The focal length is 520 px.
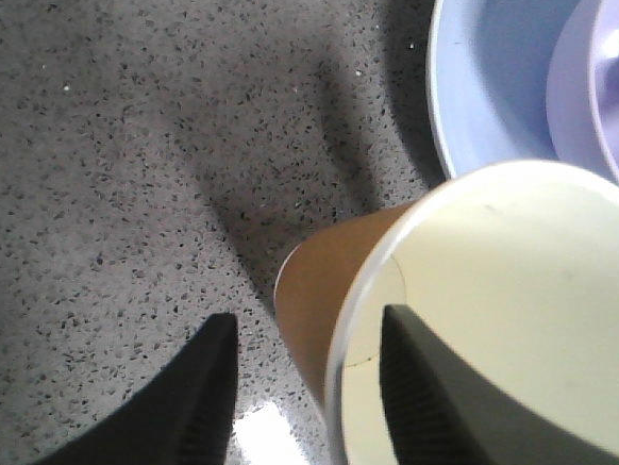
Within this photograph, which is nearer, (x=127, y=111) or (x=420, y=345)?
(x=420, y=345)

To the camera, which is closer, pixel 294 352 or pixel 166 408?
pixel 166 408

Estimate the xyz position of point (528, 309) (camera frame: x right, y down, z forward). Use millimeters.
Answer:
(61, 21, 148)

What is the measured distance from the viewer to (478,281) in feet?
0.526

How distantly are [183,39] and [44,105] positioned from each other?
0.200 ft

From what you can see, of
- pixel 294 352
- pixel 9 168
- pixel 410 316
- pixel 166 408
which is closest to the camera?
pixel 166 408

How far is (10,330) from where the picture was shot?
20.1cm

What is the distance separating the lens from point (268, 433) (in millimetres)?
227

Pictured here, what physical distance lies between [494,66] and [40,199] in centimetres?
20.1

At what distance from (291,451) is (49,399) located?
0.329ft

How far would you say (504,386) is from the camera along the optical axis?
0.516 feet

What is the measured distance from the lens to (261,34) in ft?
0.727

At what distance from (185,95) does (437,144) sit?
10.5cm

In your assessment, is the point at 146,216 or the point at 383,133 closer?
the point at 146,216

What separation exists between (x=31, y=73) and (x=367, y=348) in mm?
168

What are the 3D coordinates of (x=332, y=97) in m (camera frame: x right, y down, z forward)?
(0.010, -0.060, 0.228)

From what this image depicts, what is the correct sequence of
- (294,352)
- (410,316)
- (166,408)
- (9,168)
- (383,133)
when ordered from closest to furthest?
(166,408), (410,316), (294,352), (9,168), (383,133)

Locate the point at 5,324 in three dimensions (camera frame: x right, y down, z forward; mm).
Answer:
(-115, 35, 200)

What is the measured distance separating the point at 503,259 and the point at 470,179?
56 millimetres

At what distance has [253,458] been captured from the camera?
22.5 centimetres

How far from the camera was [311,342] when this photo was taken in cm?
12.3

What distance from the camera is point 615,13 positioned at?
0.833ft

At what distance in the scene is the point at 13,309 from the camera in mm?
201
